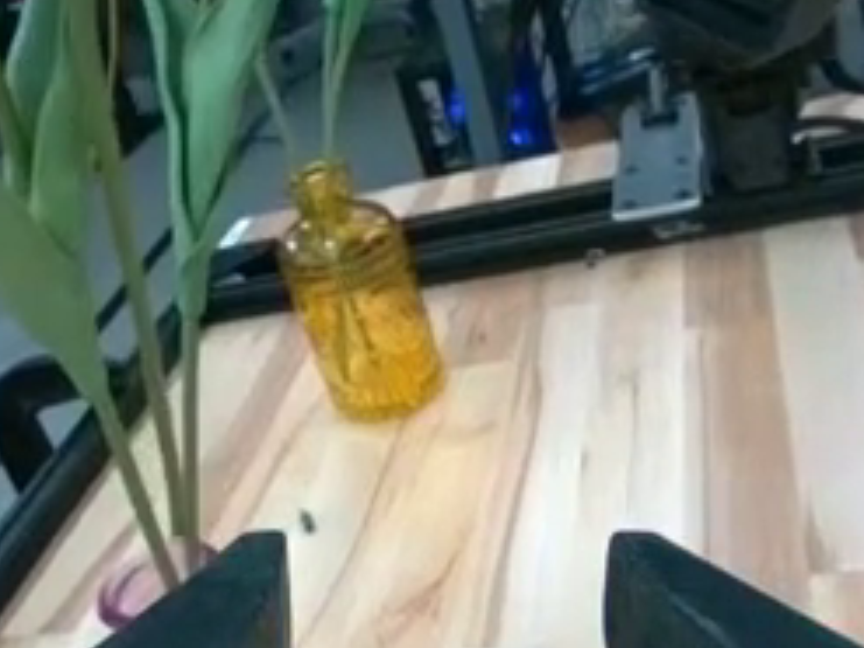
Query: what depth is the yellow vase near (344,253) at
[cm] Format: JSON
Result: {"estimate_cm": 55.9}
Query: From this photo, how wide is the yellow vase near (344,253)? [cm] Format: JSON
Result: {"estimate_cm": 6.0}
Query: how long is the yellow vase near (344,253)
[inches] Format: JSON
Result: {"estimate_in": 5.3}
